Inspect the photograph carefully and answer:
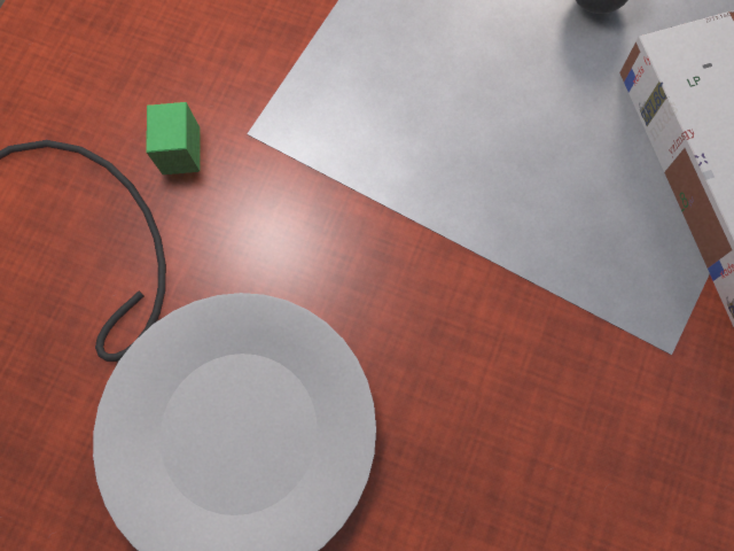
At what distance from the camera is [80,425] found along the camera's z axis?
0.572m

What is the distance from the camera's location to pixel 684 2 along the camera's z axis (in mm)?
661

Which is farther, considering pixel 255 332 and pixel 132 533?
pixel 255 332

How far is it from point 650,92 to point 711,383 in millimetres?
240

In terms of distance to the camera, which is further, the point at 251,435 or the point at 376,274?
the point at 376,274

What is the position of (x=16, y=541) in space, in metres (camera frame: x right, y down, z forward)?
(-0.266, 0.202, 0.548)

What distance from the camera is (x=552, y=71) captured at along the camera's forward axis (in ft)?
2.117

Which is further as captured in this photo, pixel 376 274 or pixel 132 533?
pixel 376 274

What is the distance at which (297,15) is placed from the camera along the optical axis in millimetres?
675

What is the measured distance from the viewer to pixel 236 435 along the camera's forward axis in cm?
56.0

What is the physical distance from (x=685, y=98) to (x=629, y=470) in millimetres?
294

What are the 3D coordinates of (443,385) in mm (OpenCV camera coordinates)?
(60, 86, 569)

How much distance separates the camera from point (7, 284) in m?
0.609

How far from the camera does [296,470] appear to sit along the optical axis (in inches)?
21.69

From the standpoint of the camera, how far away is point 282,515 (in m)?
0.538

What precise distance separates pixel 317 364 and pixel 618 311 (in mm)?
245

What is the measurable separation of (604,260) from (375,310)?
193 millimetres
